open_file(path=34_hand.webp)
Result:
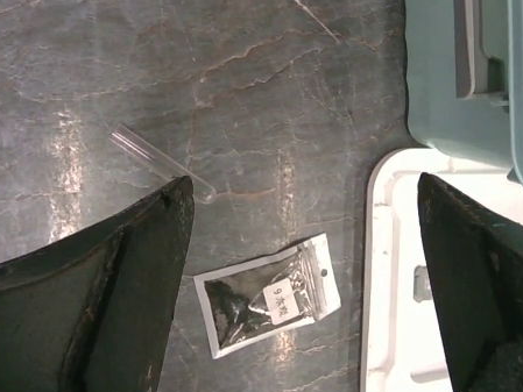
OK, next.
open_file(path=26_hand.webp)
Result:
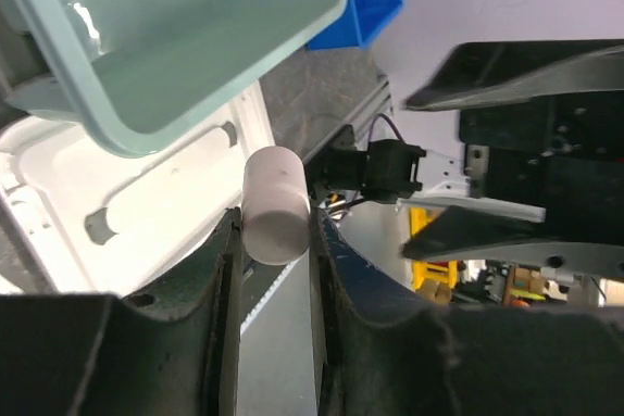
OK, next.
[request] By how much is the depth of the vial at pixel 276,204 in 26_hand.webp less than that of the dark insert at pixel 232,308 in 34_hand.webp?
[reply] 17.1 centimetres.
